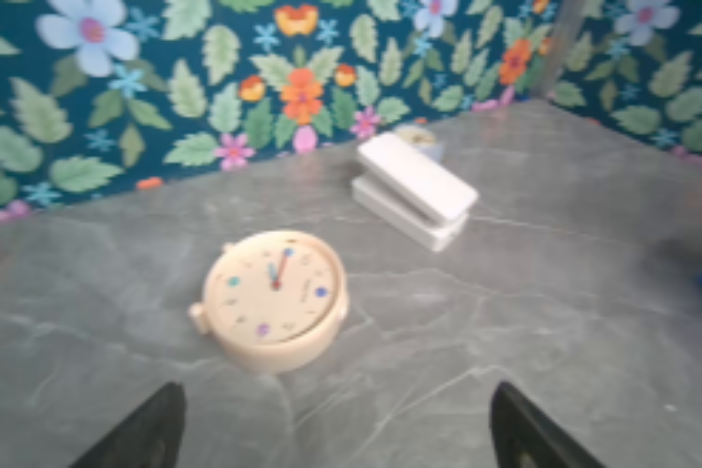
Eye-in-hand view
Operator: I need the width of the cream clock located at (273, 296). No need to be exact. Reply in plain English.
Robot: The breadth of the cream clock located at (273, 296) is about 129mm.
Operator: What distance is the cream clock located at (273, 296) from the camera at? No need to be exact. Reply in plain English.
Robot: Measured from the camera, the cream clock located at (273, 296) is 274mm away.
